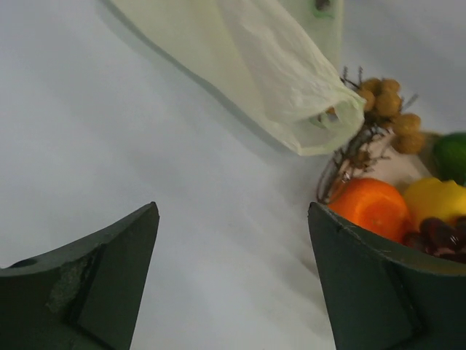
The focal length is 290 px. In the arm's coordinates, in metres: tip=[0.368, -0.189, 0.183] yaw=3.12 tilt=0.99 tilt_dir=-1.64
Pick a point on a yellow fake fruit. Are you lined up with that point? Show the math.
Yellow fake fruit: at (429, 197)
Going straight down, the gripper lands at: (223, 205)
Gap right in the picture ≈ 0.197 m
Gap up in the picture ≈ 0.004 m
Picture right, in the arm's axes = (cos(yaw), sin(yaw)) = (cos(3.12), sin(3.12)) = (-1.000, 0.022)
Picture up, in the arm's axes = (-sin(yaw), cos(yaw)) = (-0.022, -1.000)
Move = gap right × picture right + gap up × picture up = 0.197 × (-1.000, 0.022) + 0.004 × (-0.022, -1.000) = (-0.197, 0.000) m
New position = tip + move = (0.368, -0.189) + (-0.197, 0.000) = (0.171, -0.189) m
Distance to move = √((-0.197)² + 0.000²) = 0.197 m
Lined up (within 0.02 m)? 0.197 ≥ 0.02, so no
